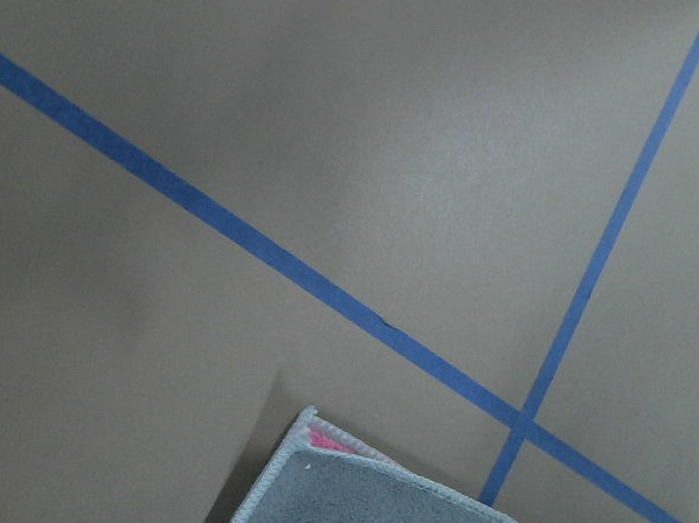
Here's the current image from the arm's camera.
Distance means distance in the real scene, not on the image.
Between the point at <481, 244> and the point at <510, 186>, the distance is 3.7 centimeters.
Taking the point at <145, 376> as the reference, the point at <599, 350> is farther away by 8.7 centimeters.
Depth-wise, of the point at <202, 40> and the point at <481, 244>, the nearer is the point at <202, 40>.
The point at <158, 453> sits 22.4 centimeters from the camera.
